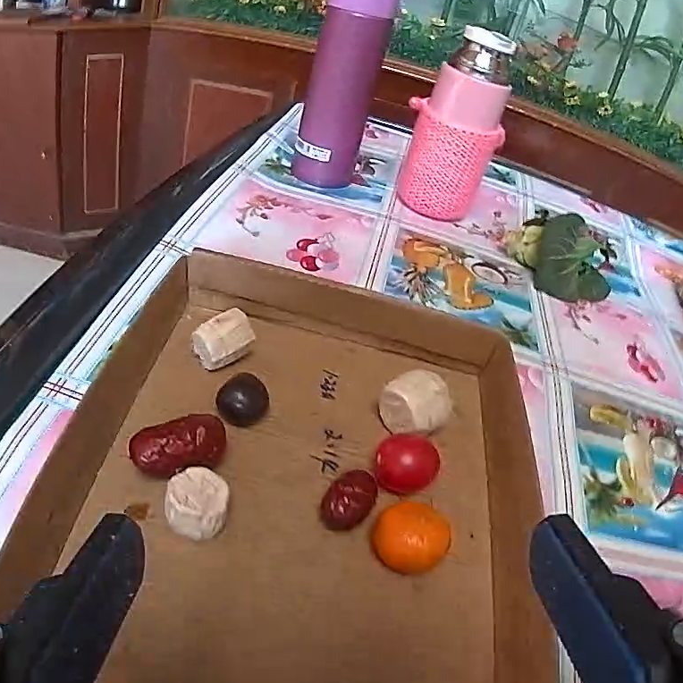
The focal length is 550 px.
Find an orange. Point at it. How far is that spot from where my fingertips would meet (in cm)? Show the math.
Where the fingertips would meet: at (337, 510), depth ~ 13.1 cm
Orange: at (410, 537), depth ~ 22.4 cm
Ahead = object depth - fingertip depth = 22.4 - 13.1 = 9.3 cm
Right of the fingertips ~ 3.1 cm
Down from the fingertips ~ 3.7 cm
Straight-line distance = sqrt(ahead**2 + right**2 + down**2) = sqrt(9.3**2 + 3.1**2 + 3.7**2) = 10.5 cm
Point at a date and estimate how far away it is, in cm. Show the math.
Pixel: (348, 500)
Edges: (329, 530), (368, 472)
Size in the image = sqrt((368 - 329)**2 + (530 - 472)**2) = 70 px
Real size ~ 3.2 cm
Depth = focal length * real size / size in the image = 550 * 3.2 / 70 = 25.1 cm
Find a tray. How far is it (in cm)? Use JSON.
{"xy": [507, 661], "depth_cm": 20.4}
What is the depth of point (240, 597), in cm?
21.1
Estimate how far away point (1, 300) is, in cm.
134.7
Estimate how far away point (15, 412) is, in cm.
25.2
